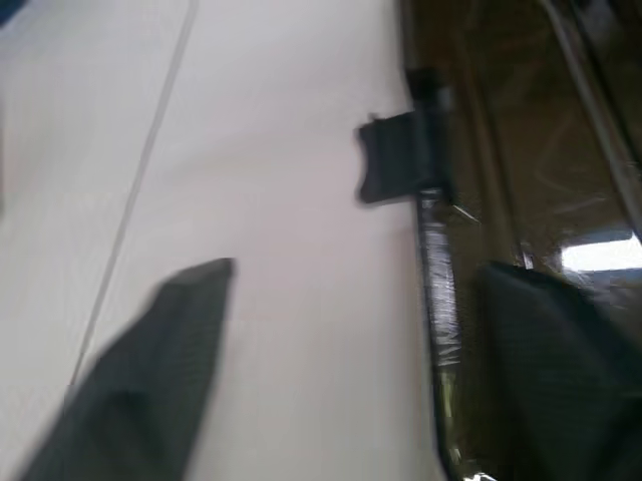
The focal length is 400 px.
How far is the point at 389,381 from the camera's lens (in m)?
0.102

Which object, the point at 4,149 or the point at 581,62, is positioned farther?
the point at 4,149

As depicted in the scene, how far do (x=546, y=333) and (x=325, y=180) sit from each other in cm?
9.3

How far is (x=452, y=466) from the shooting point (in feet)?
0.257

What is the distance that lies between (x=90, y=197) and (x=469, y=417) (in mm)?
189

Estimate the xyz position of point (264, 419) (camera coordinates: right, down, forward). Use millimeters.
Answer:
(-15, 48, 106)

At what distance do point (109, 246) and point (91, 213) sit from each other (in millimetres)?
26

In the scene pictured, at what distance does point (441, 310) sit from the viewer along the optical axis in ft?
0.317

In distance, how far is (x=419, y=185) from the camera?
0.118 m

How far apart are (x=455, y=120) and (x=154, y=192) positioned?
12.8 cm

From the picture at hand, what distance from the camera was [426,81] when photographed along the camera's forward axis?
141 mm

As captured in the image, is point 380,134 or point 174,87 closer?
point 380,134

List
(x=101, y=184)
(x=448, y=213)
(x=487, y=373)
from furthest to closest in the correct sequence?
(x=101, y=184), (x=448, y=213), (x=487, y=373)

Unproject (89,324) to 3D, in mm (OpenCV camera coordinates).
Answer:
(-92, 33, 155)

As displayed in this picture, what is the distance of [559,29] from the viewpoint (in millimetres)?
134

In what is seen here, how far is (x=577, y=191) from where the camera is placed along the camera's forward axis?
10.4 centimetres

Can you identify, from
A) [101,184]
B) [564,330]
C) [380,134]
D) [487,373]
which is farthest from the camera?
[101,184]

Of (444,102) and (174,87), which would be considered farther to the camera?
(174,87)

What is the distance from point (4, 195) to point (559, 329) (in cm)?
26.8

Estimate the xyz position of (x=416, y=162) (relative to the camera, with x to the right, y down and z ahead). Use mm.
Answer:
(30, -25, 124)

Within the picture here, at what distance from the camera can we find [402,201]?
12.8cm

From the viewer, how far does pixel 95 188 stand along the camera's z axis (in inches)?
7.58

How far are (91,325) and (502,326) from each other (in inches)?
5.81
